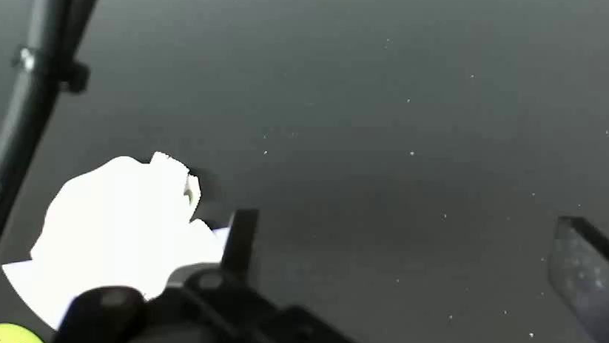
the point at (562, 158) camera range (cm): 42.3
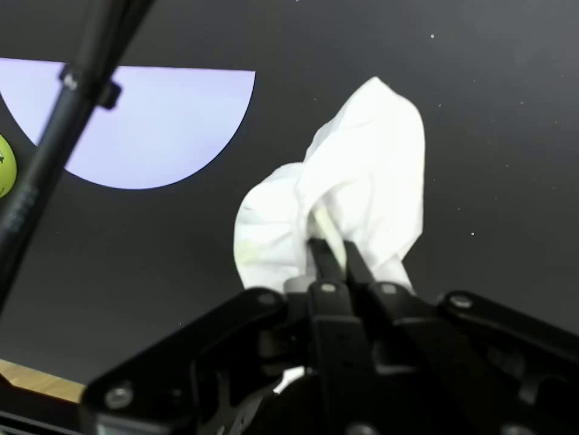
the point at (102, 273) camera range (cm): 48.8
